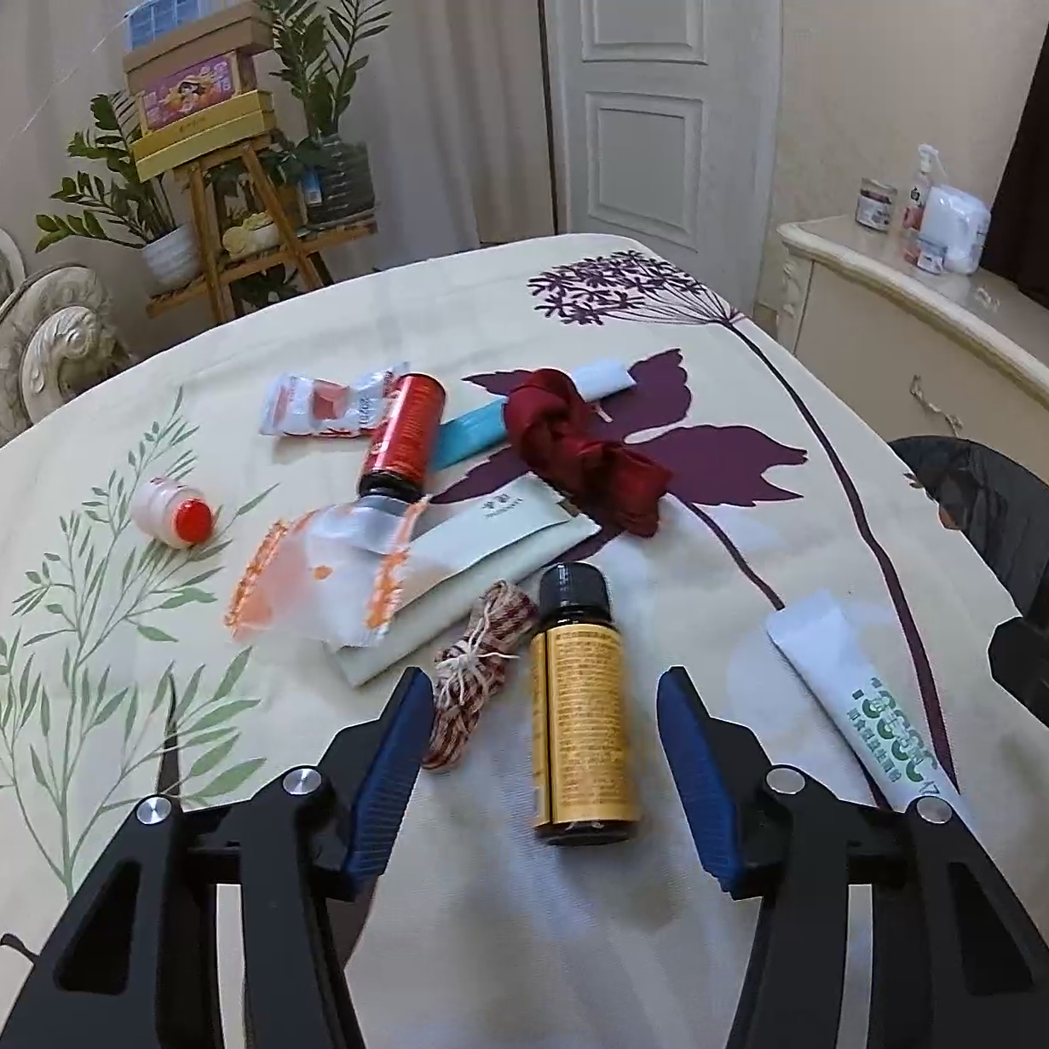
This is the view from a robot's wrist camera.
Suppose the red cap near (x=193, y=521) and a cup placed at the exact middle of the image trade positions. Which way does the red cap near (x=193, y=521) travel, right or left?
[A] left [B] right
Answer: B
Asked which side of the red cap near (x=193, y=521) the small bottle near (x=580, y=759) is on, which answer would be a lie, left or right?
[A] right [B] left
Answer: B
